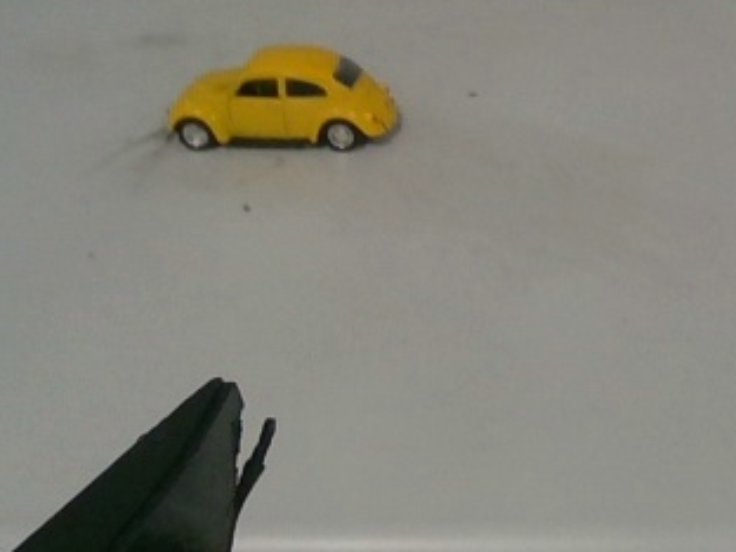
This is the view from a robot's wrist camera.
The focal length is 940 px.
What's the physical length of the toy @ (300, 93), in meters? ~0.110 m
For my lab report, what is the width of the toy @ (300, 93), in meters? ~0.048 m
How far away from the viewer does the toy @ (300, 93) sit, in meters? ~0.482 m
